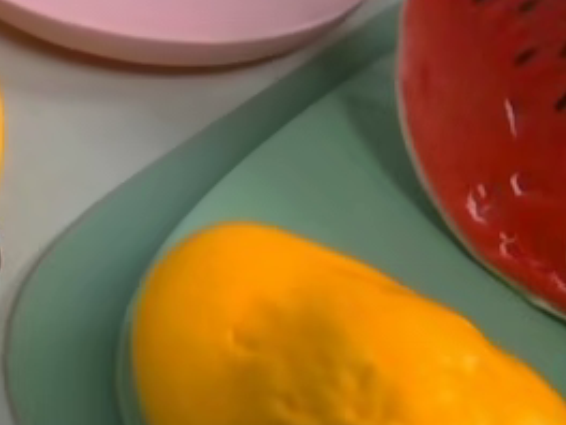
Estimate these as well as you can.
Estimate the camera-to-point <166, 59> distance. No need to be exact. 271mm.
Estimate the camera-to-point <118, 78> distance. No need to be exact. 270mm.
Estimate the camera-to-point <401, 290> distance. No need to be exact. 166mm.
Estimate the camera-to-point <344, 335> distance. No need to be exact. 151mm.
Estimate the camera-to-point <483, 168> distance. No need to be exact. 242mm.
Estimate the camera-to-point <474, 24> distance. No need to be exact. 238mm.
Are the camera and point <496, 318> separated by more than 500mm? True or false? False.
